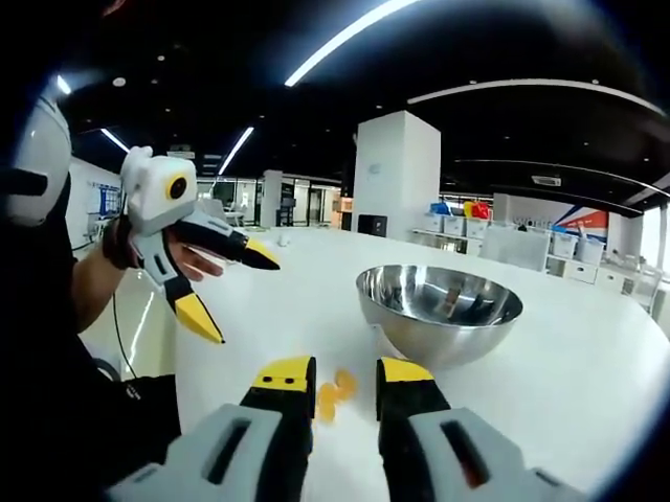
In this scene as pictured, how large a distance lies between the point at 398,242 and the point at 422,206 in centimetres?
206.0

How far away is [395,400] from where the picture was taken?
0.07 metres

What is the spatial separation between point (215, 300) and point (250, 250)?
0.19 m

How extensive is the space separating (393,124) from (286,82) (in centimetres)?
164.9

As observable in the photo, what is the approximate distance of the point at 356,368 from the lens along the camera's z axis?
221 millimetres

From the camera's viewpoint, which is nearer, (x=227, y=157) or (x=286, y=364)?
(x=286, y=364)

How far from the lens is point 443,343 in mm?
156

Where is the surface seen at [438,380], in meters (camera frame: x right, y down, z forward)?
(0.101, 0.139, 0.197)

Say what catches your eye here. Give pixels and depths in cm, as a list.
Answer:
- candy (333, 395): 17.5 cm
- bowl (440, 311): 27.1 cm

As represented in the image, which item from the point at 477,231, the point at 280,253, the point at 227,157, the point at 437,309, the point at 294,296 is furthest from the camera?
the point at 227,157

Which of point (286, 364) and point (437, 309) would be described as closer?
point (286, 364)

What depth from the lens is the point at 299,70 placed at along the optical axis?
72.61 inches

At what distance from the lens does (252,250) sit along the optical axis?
23.9 cm

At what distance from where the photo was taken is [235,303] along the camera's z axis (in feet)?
1.15

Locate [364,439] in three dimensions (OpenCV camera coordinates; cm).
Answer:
(1.5, 14.6, 12.6)

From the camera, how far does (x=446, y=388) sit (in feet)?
0.59

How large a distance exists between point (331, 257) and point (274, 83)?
300.9 cm

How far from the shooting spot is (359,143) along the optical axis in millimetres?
3400
